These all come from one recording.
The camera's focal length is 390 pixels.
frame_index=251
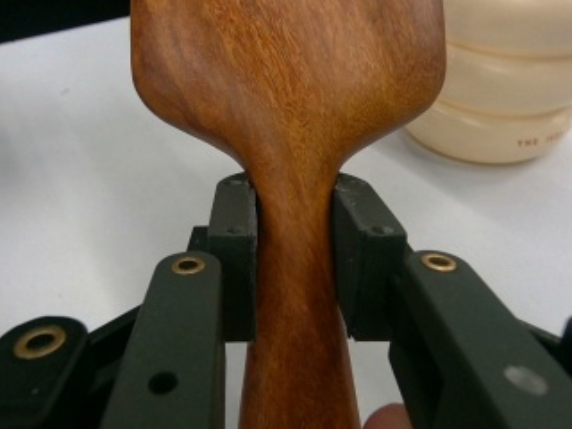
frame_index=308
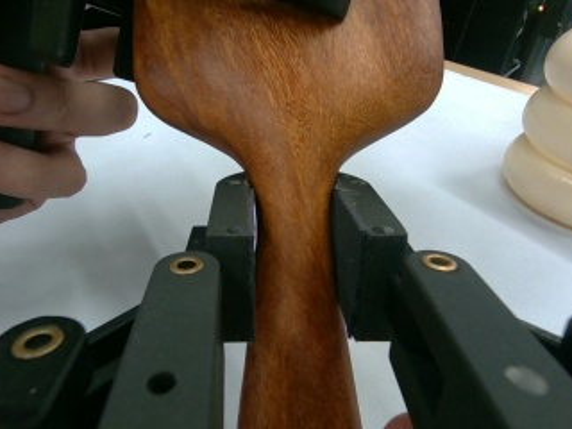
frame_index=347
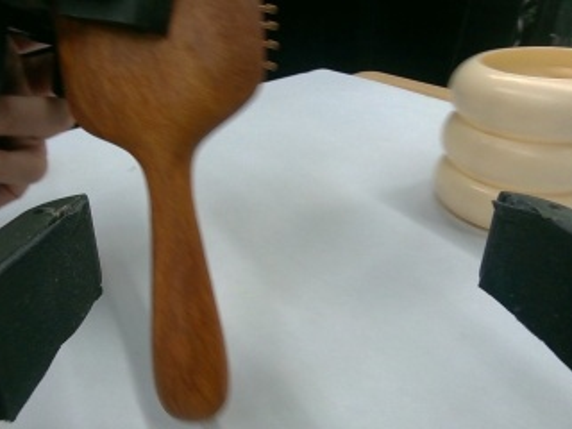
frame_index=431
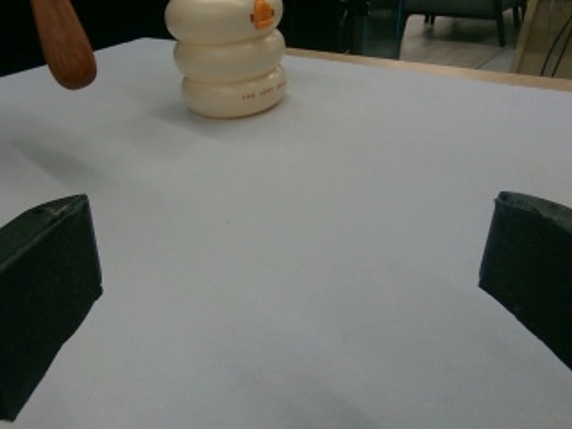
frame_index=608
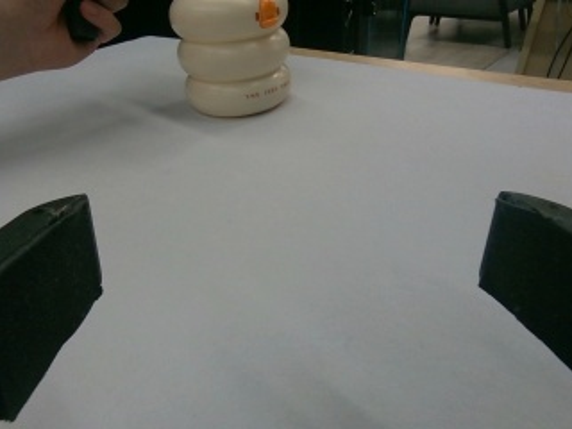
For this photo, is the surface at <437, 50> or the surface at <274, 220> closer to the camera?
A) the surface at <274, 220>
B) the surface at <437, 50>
A) the surface at <274, 220>
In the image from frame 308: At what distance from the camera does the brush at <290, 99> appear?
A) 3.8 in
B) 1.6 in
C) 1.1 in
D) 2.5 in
A) 3.8 in
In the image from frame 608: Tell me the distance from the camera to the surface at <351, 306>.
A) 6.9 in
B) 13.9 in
A) 6.9 in
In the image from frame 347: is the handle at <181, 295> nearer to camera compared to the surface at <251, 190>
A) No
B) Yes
B) Yes
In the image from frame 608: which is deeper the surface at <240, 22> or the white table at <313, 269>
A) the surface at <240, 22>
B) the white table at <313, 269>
A) the surface at <240, 22>
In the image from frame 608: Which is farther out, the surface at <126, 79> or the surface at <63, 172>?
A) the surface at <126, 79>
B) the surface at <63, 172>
A) the surface at <126, 79>
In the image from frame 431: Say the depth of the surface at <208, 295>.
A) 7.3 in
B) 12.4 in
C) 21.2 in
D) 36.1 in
A) 7.3 in
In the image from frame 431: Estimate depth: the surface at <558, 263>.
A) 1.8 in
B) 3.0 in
B) 3.0 in
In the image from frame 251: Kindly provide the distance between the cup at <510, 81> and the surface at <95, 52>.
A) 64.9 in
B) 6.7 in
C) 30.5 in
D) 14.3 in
D) 14.3 in
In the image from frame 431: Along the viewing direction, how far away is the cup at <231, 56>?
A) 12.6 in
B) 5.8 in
A) 12.6 in
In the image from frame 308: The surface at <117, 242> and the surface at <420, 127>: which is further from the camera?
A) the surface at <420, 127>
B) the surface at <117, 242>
A) the surface at <420, 127>
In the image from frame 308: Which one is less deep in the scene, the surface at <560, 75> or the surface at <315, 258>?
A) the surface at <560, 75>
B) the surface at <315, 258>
B) the surface at <315, 258>
